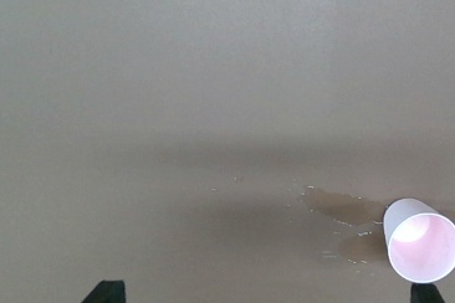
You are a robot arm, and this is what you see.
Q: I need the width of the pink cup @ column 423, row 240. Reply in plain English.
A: The pink cup @ column 423, row 240: about 86 millimeters.
